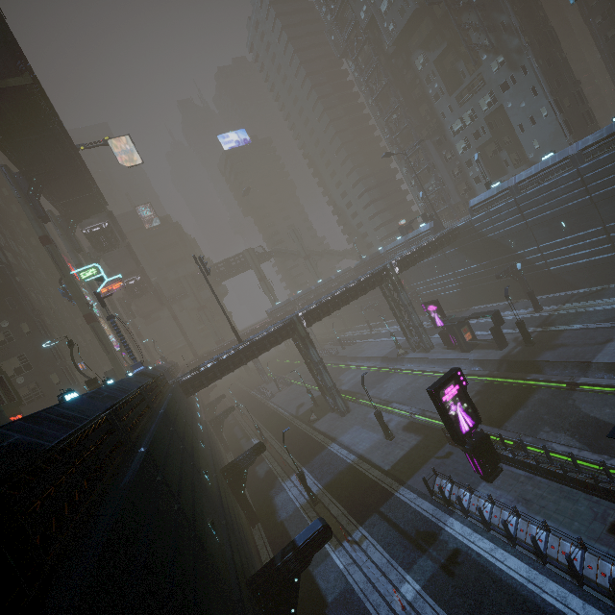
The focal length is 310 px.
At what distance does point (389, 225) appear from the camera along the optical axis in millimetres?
74375

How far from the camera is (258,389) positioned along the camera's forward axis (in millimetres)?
60031

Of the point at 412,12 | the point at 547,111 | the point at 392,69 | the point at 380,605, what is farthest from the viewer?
the point at 392,69

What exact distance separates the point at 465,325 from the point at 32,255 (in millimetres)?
63634

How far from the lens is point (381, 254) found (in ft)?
190

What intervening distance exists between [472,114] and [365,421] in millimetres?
48348

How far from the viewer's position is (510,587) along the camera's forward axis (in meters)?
11.8

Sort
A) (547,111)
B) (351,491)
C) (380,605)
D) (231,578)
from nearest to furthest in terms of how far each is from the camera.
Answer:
(231,578) → (380,605) → (351,491) → (547,111)

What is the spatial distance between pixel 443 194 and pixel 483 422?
43.7m

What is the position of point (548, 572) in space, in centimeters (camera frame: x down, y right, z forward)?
(1003, 912, 1165)

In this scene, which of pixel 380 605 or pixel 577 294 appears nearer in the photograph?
pixel 380 605

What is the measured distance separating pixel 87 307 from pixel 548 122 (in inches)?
2356

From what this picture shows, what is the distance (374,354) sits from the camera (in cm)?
4816

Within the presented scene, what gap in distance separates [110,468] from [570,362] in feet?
93.8

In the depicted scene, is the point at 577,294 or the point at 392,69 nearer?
the point at 577,294

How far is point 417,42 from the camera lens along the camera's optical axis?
160 feet

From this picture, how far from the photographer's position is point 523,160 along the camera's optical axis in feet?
157

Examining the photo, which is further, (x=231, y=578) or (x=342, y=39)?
(x=342, y=39)

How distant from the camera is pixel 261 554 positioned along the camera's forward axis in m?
19.9

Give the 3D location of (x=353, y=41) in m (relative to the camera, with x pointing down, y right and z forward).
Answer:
(-47.77, 8.21, 55.28)

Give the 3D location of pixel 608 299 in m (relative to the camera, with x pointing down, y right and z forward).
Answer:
(-0.75, 27.68, 28.25)

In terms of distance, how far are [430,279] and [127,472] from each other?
50.2 metres

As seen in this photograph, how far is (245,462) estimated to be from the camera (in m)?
23.2
